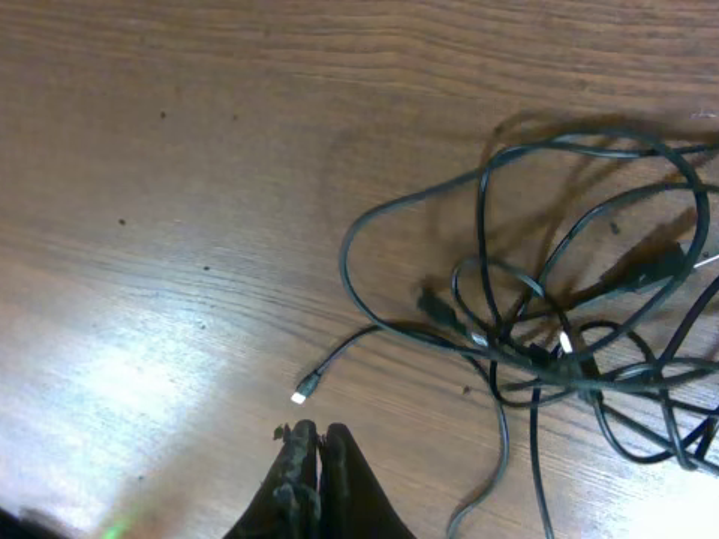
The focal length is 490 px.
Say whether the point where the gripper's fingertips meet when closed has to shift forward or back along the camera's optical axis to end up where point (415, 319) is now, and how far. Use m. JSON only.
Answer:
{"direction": "forward", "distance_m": 0.193}

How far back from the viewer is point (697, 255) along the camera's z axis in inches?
9.17

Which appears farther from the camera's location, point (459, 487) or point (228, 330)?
point (228, 330)

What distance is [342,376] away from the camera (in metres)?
0.314

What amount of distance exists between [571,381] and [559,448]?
0.147 feet

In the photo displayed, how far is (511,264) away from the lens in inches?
10.28

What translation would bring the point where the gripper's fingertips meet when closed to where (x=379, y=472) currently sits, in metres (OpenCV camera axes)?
(0.020, 0.100, 0.228)

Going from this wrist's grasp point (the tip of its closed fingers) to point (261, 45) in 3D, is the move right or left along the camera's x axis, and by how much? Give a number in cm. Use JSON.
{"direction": "left", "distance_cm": 5.0}

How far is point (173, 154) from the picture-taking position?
0.315 meters

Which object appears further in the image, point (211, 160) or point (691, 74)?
point (211, 160)

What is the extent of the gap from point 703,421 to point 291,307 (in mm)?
228

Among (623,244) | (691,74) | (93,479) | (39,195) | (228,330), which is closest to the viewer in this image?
(691,74)

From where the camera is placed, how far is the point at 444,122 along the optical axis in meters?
0.254

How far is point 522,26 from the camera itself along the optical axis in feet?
0.761

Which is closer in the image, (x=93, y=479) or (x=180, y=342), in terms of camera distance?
(x=180, y=342)

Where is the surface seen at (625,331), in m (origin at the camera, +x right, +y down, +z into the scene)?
(0.132, 0.031, 0.251)

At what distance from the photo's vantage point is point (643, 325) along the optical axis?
0.248m

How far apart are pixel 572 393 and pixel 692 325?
0.065 meters

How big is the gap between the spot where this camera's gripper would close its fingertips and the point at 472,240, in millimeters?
190

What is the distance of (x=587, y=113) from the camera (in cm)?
23.2

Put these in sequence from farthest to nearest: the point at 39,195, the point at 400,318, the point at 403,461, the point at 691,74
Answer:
the point at 39,195 → the point at 403,461 → the point at 400,318 → the point at 691,74

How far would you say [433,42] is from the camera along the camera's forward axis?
0.246m

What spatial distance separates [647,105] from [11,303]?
0.491 metres

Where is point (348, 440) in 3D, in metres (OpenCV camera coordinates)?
(-0.002, 0.029, 0.082)

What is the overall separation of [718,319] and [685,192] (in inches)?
2.44

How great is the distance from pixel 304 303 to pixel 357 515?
9.93 inches

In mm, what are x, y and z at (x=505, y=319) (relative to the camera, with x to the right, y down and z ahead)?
(78, 27, 270)
